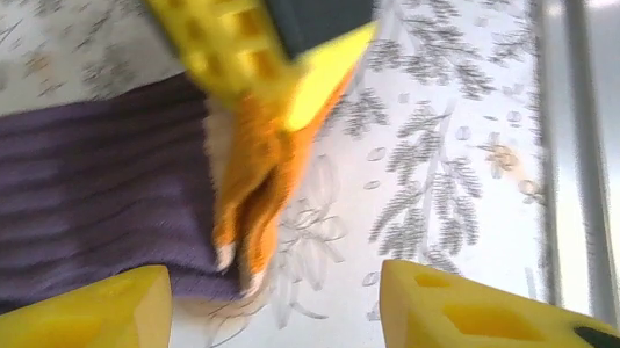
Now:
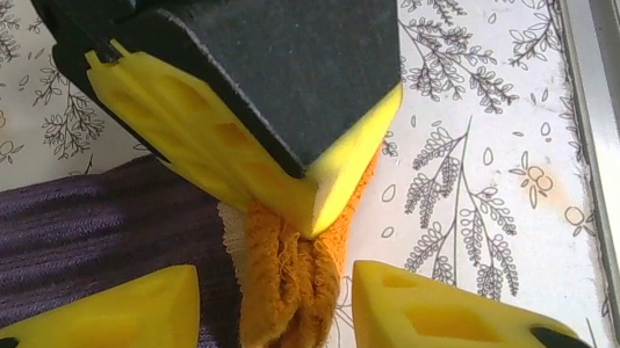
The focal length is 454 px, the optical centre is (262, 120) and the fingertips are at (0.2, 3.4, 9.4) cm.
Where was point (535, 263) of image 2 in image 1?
[493, 222]
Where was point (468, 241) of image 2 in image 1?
[437, 199]
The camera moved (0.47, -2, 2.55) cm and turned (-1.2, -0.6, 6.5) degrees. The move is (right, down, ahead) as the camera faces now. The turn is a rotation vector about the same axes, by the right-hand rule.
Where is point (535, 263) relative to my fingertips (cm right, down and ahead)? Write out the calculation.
Same point in image 1: (493, 222)
Lens distortion: small
Without the rotation = (493, 222) rotated by (1.2, 0.6, -6.5) degrees = (508, 186)
Shift in y = 186 - 263 = -77 px
Pixels from centre = 186 - 120 = 66 px
Depth = (focal length · move down - pixels from centre · move ahead) / shift = (454 · (-2) - 66 · 2.55) / (-77) = (-908 - 168.3) / (-77) = -1076.3 / (-77) = 14.0 cm
Right of the camera = (x - centre x) · depth / focal length = (535 - 262) · 14.0 / 454 = 8.4 cm
Down from the camera = (y - centre y) · depth / focal length = (263 - 120) · 14.0 / 454 = 4.4 cm
Offset = (right, down, depth) - fingertips = (8.4, 4.4, 14.0) - (0.2, 3.4, 9.4) = (8.2, 1.0, 4.6) cm
Would closing now pinch that exact spot? no
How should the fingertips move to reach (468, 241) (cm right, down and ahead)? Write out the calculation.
Same point in image 1: (437, 199)
Lens distortion: small
Without the rotation = (437, 199) rotated by (1.2, 0.6, -6.5) degrees = (449, 169)
Shift in y = 169 - 241 = -72 px
Pixels from centre = 169 - 120 = 49 px
Depth = (focal length · move down - pixels from centre · move ahead) / shift = (454 · (-2) - 49 · 2.55) / (-72) = (-908 - 124.95) / (-72) = -1032.95 / (-72) = 14.3 cm
Right of the camera = (x - centre x) · depth / focal length = (468 - 262) · 14.3 / 454 = 6.5 cm
Down from the camera = (y - centre y) · depth / focal length = (241 - 120) · 14.3 / 454 = 3.8 cm
Offset = (right, down, depth) - fingertips = (6.5, 3.8, 14.3) - (0.2, 3.4, 9.4) = (6.3, 0.4, 4.9) cm
Would closing now pinch that exact spot? no
